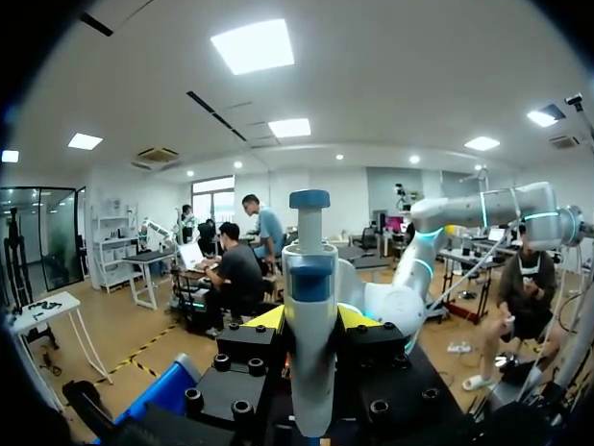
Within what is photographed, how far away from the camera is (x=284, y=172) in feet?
17.833

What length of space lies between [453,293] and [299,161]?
428.6 cm

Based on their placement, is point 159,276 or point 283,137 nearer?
point 283,137

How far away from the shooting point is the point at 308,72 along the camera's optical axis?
1.630m

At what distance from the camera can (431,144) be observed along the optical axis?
10.693 ft

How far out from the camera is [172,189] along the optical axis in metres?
5.266

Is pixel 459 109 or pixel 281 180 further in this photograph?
pixel 281 180

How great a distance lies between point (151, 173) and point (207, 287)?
3.517 m

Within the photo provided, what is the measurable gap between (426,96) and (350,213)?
3780 mm

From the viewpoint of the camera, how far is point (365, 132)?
10.384 feet

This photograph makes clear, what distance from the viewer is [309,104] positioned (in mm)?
2296

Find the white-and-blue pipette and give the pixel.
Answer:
(310, 279)

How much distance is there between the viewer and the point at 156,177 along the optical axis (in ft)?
14.842

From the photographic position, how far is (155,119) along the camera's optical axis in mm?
1967

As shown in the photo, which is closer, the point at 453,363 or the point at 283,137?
the point at 453,363

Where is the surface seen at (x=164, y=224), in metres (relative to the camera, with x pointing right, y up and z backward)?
(-3.678, -0.004, -4.819)

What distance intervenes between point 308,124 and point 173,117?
1.952m

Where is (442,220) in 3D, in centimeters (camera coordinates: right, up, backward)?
(42.5, 1.1, -48.9)
